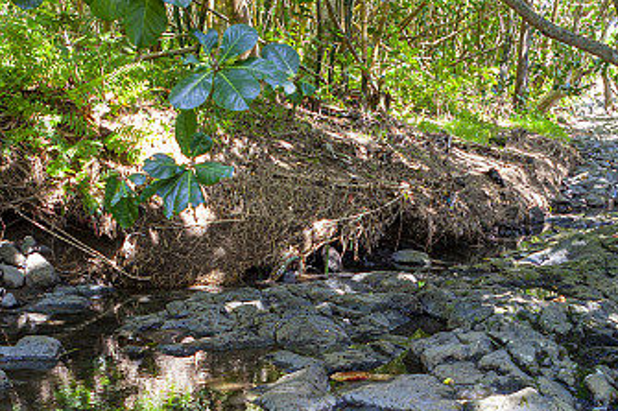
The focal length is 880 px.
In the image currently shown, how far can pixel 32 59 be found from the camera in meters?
6.30

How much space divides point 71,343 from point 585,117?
20.4 m

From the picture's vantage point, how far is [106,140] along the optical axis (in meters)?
6.55

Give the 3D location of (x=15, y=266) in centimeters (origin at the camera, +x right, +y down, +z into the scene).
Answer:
(-200, 44, 649)

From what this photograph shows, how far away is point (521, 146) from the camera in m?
11.5

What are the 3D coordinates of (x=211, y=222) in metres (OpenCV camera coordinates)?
(-0.72, 0.14, 6.94)

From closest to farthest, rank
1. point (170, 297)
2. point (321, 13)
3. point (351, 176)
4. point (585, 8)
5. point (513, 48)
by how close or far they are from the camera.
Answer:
1. point (170, 297)
2. point (351, 176)
3. point (321, 13)
4. point (513, 48)
5. point (585, 8)

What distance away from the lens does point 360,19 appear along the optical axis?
32.8ft

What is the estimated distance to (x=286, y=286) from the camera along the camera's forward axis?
6.49 meters

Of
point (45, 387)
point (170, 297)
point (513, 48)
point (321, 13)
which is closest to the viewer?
point (45, 387)

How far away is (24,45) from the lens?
629 cm

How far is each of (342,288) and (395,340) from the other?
1.25 meters

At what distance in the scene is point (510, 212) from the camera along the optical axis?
8.61 meters

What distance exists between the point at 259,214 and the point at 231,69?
5.03 m

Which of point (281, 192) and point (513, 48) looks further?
point (513, 48)

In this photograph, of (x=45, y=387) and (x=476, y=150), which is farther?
(x=476, y=150)

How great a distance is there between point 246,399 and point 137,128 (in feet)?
9.28

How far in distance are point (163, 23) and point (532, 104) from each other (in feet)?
49.7

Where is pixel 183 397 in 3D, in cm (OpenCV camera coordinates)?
(-62, 97, 453)

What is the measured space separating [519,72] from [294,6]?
6813mm

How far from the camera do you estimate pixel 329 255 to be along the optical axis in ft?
23.5

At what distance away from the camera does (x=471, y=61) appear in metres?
17.2

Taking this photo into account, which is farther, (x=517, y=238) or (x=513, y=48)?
(x=513, y=48)
